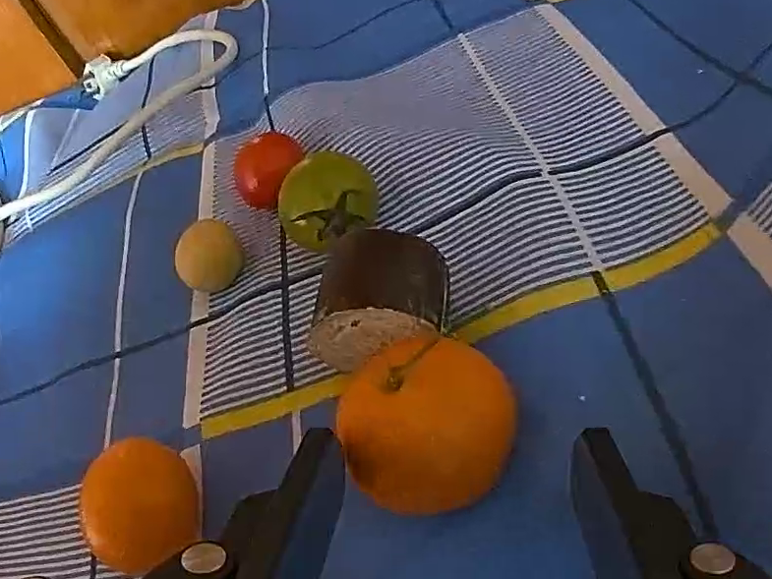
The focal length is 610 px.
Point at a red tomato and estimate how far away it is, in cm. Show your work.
Position in the image: (264, 159)
Endpoints: (244, 200), (281, 133)
Size in pixels = √((281 − 244)² + (200 − 133)²) = 77 px
Physical size ≈ 2.9 cm
Depth = focal length × physical size / size in pixels = 610 × 2.9 / 77 = 23.0 cm
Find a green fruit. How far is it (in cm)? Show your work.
Position in the image: (329, 191)
Endpoints: (282, 224), (367, 171)
Size in pixels = √((367 − 282)² + (224 − 171)²) = 100 px
Physical size ≈ 3.2 cm
Depth = focal length × physical size / size in pixels = 610 × 3.2 / 100 = 19.5 cm
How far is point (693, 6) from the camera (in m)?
0.223
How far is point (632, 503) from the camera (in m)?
0.088
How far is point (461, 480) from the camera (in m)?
0.123
